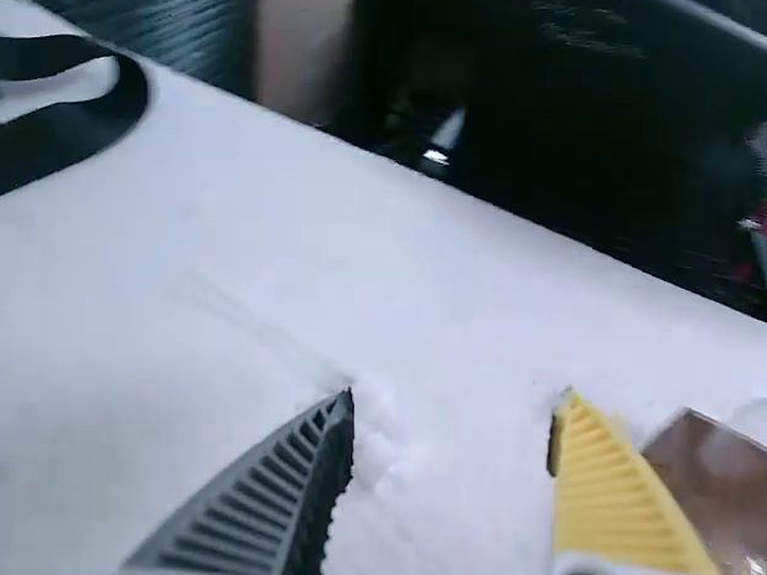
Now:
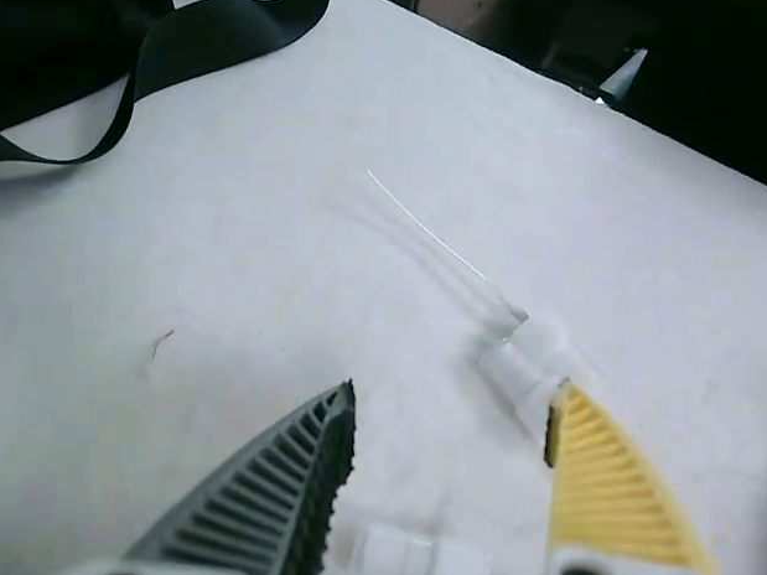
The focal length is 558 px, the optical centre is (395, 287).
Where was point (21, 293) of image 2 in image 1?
out of view
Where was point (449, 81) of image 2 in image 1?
[277, 162]
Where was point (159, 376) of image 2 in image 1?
out of view
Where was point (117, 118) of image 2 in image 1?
out of view
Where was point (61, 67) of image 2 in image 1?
out of view
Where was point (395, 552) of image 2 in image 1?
out of view
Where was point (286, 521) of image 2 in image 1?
on the gripper
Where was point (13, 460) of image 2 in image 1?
out of view
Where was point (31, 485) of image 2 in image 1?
out of view
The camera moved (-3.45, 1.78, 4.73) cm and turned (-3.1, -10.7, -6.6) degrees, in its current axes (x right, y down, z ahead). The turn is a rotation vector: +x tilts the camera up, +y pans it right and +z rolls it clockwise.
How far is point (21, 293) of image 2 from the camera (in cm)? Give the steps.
Same point in image 1: out of view, so can't triangulate
Depth by eye ≈ 22.1 cm
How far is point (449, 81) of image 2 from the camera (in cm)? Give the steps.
Same point in image 1: (277, 162)
Lens distortion: small
Corrected for the turn = (277, 162) rotated by (3.1, 10.7, 6.6) degrees = (399, 126)
Shift in x = 399 − 449 = -50 px
Pixels from centre = 399 − 395 = 4 px
Depth = (focal length × move right − pixels from centre × move ahead) ÷ shift = (558 × (-3.45) − 4 × 4.73) ÷ (-50) = (-1925.1 − 18.92) ÷ (-50) = -1944.02 ÷ (-50) = 38.9 cm
